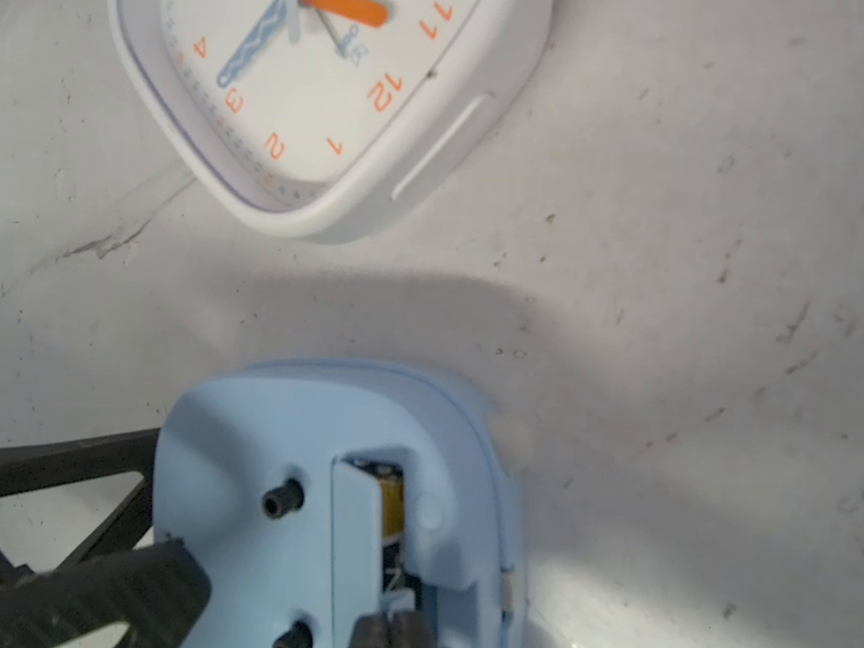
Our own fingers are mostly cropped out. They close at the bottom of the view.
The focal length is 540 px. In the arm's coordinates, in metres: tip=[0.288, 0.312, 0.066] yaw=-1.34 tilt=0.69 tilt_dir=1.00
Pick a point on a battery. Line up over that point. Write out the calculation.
Battery: at (394, 518)
Spot straight below the gripper: (483, 552)
Offset right in the image ≈ -0.004 m
Offset up in the image ≈ 0.018 m
Image right, in the arm's axes = (cos(yaw), sin(yaw)) = (cos(-1.34), sin(-1.34)) = (0.229, -0.973)
Image up, in the arm's axes = (-sin(yaw), cos(yaw)) = (0.973, 0.229)
Move = offset right × image right + offset up × image up = -0.004 × (0.229, -0.973) + 0.018 × (0.973, 0.229) = (0.017, 0.008) m
New position = tip + move = (0.288, 0.312) + (0.017, 0.008) = (0.305, 0.320) m
Length of the move = √(0.017² + 0.008²) = 0.019 m
Lined up to begin with (within 0.02 m)? 0.019 < 0.02, so yes
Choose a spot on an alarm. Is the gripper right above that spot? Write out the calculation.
Alarm: at (243, 451)
Spot straight below the gripper: (483, 552)
Offset right in the image ≈ -0.042 m
Offset up in the image ≈ 0.026 m
Image right, in the arm's axes = (cos(yaw), sin(yaw)) = (cos(-1.34), sin(-1.34)) = (0.229, -0.973)
Image up, in the arm's axes = (-sin(yaw), cos(yaw)) = (0.973, 0.229)
Move = offset right × image right + offset up × image up = -0.042 × (0.229, -0.973) + 0.026 × (0.973, 0.229) = (0.016, 0.047) m
New position = tip + move = (0.288, 0.312) + (0.016, 0.047) = (0.304, 0.359) m
Length of the move = √(0.016² + 0.047²) = 0.050 m
Lined up (within 0.02 m)? 0.050 ≥ 0.02, so no
